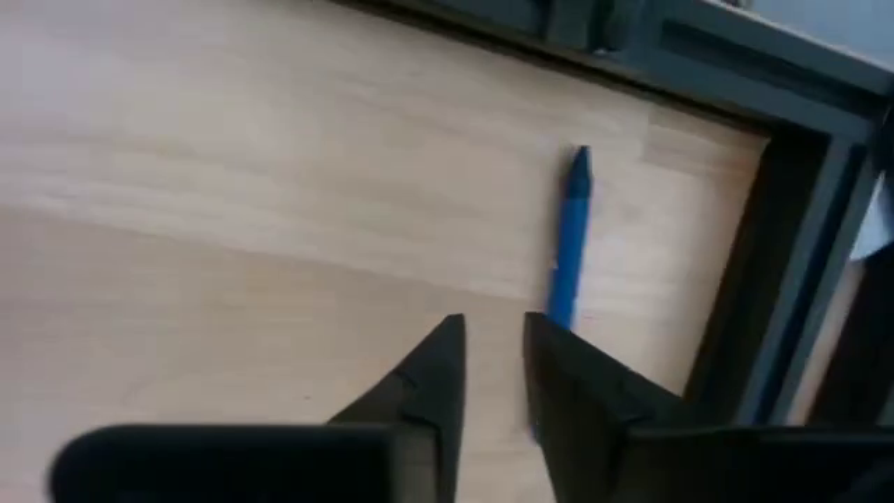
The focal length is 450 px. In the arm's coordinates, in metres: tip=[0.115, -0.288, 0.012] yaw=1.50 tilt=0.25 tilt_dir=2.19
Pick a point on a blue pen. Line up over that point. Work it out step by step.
Blue pen: at (579, 182)
Where the gripper would land: (471, 303)
Gap right in the image: about 0.030 m
Gap up in the image: about 0.034 m
Image right, in the arm's axes = (cos(yaw), sin(yaw)) = (cos(1.50), sin(1.50)) = (0.071, 0.997)
Image up, in the arm's axes = (-sin(yaw), cos(yaw)) = (-0.997, 0.071)
Move = gap right * image right + gap up * image up = 0.030 * (0.071, 0.997) + 0.034 * (-0.997, 0.071) = (-0.032, 0.032) m
Target = tip + move = (0.115, -0.288) + (-0.032, 0.032) = (0.083, -0.256) m
Length of the move = sqrt((-0.032)^2 + 0.032^2) = 0.045 m
Already lined up (within 0.02 m)? 0.045 >= 0.02, so no
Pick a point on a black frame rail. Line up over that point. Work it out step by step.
Black frame rail: at (687, 49)
Where the gripper would land: (471, 303)
Gap right in the image: about 0.050 m
Gap up in the image: about 0.067 m
Image right, in the arm's axes = (cos(yaw), sin(yaw)) = (cos(1.50), sin(1.50)) = (0.071, 0.997)
Image up, in the arm's axes = (-sin(yaw), cos(yaw)) = (-0.997, 0.071)
Move = gap right * image right + gap up * image up = 0.050 * (0.071, 0.997) + 0.067 * (-0.997, 0.071) = (-0.063, 0.055) m
Target = tip + move = (0.115, -0.288) + (-0.063, 0.055) = (0.052, -0.233) m
Length of the move = sqrt((-0.063)^2 + 0.055^2) = 0.084 m
Already lined up (within 0.02 m)? 0.084 >= 0.02, so no
